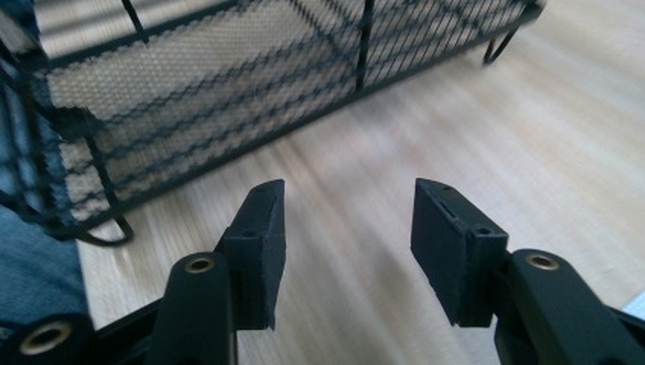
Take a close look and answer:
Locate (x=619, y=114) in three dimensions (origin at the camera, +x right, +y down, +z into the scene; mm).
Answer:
(140, -32, 154)

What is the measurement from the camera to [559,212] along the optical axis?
0.130m

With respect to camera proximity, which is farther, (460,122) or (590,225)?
(460,122)

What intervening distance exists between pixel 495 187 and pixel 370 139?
0.058m

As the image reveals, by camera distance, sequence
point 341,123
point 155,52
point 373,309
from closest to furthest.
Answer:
point 373,309
point 341,123
point 155,52

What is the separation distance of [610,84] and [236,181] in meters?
0.189

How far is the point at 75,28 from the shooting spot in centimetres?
21.3

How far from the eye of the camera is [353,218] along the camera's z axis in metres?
0.137

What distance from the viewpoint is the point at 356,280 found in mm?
124

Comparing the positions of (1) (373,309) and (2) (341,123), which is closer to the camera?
(1) (373,309)

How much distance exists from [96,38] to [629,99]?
29.8 centimetres

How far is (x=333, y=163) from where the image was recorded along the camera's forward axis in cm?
15.0

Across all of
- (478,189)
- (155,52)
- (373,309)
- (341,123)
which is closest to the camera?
(373,309)

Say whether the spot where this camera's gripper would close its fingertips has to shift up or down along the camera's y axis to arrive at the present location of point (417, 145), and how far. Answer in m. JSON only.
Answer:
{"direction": "up", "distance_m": 0.024}

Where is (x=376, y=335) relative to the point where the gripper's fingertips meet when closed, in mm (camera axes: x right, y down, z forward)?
(10, 47, 2)

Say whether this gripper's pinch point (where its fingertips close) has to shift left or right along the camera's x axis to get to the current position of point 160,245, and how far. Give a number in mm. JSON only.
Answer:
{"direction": "left", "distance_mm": 74}

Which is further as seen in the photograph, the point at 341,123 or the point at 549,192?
the point at 341,123

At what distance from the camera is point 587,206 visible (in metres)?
0.131

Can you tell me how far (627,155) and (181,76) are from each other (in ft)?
0.722

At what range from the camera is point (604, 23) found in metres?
0.188

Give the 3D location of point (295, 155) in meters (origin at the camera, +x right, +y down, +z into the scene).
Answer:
(-0.012, -0.012, 0.153)

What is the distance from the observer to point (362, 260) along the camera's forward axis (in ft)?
0.420

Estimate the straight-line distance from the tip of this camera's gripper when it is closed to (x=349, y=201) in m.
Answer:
0.029

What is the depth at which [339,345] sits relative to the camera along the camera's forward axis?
0.370 feet

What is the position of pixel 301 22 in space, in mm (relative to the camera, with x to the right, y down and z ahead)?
(-12, -99, 203)

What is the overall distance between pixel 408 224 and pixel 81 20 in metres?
0.244

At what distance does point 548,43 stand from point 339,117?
0.411 feet
